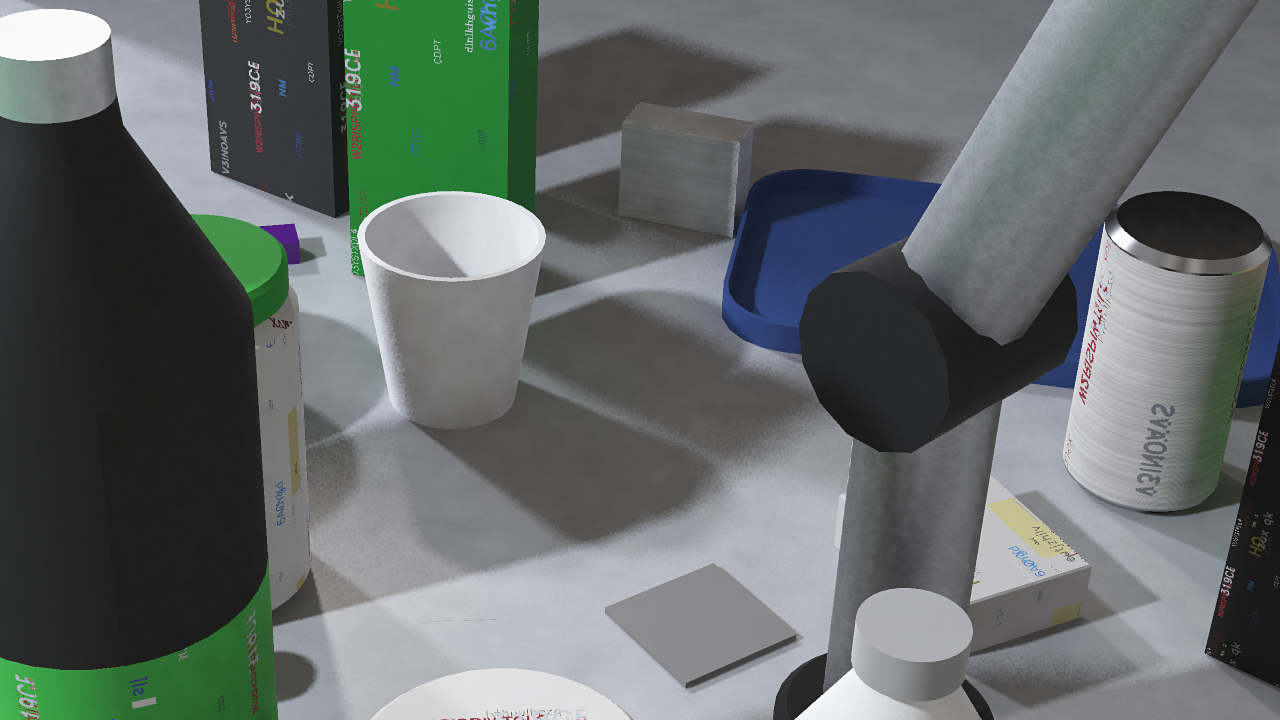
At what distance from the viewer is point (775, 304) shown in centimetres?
101.5

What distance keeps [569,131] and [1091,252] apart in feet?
0.968

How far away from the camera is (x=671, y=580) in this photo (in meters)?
0.830

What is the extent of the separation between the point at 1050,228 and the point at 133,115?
71.3 cm

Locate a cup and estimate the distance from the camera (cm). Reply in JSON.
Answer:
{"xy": [451, 321], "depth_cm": 87.9}

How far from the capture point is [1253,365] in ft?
3.237

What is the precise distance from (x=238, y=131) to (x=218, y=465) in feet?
1.906

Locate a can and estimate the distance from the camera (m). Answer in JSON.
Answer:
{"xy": [1164, 350], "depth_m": 0.842}

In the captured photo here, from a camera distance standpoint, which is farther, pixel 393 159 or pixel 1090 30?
pixel 393 159

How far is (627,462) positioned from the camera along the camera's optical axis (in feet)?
2.960

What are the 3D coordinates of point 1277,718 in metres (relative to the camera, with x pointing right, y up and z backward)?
(0.235, -0.132, -0.780)

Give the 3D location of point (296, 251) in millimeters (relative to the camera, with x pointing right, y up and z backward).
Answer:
(-167, 53, -1030)

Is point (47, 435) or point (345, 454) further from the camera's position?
point (345, 454)

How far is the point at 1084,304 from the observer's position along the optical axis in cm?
102.8

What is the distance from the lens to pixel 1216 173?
1.164 metres

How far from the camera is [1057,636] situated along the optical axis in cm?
81.5

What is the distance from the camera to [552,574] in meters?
0.834

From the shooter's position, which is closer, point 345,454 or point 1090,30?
point 1090,30

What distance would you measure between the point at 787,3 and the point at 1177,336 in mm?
564
